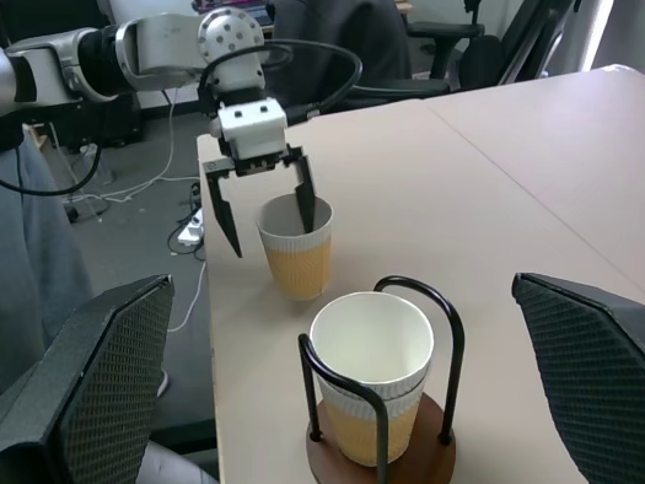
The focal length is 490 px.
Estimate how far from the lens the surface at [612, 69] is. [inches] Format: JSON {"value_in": 34.9}
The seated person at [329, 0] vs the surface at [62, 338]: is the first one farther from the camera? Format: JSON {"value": true}
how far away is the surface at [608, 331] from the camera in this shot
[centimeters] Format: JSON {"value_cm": 7.7}
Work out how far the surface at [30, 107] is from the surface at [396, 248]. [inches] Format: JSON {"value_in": 14.7}
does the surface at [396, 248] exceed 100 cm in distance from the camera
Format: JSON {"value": false}
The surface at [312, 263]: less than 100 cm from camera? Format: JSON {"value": true}
